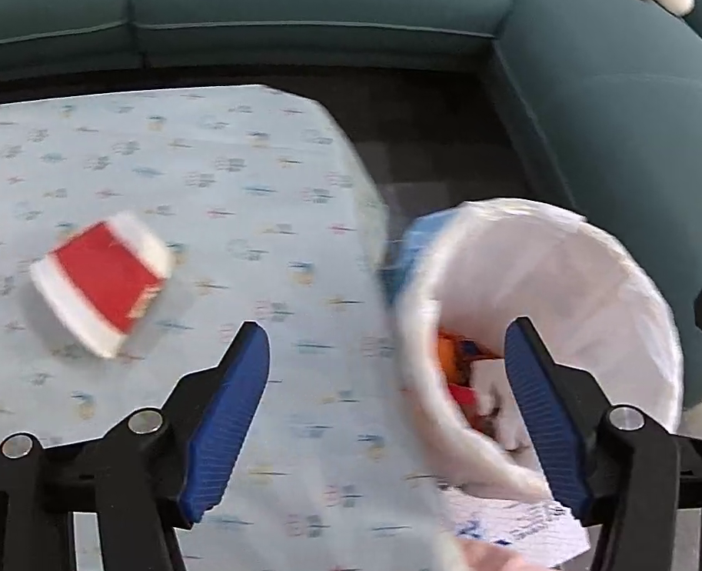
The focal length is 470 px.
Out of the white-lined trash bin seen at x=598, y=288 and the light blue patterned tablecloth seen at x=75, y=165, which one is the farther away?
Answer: Farther: the white-lined trash bin
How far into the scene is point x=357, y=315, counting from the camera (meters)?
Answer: Looks like 0.349 meters.
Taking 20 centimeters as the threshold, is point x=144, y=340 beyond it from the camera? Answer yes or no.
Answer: Yes
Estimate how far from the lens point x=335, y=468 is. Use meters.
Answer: 0.297 meters, roughly.
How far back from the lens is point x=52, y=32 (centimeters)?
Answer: 59.3 centimeters from the camera.
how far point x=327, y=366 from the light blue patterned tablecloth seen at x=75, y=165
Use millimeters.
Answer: That's roughly 274 millimeters.
